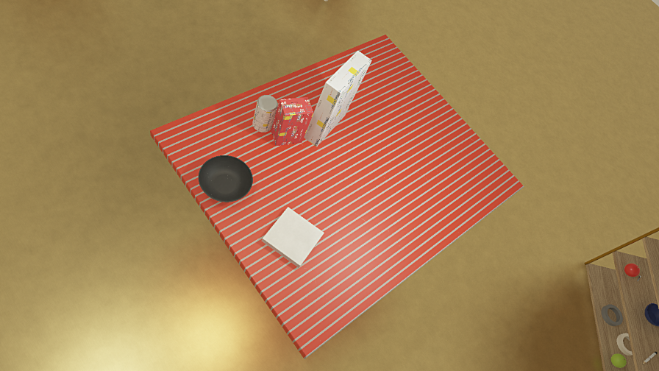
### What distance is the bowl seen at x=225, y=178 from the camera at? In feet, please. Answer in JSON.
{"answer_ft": 5}

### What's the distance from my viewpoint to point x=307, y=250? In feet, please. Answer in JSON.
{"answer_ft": 5}

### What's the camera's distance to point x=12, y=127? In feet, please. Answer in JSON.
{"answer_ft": 7}

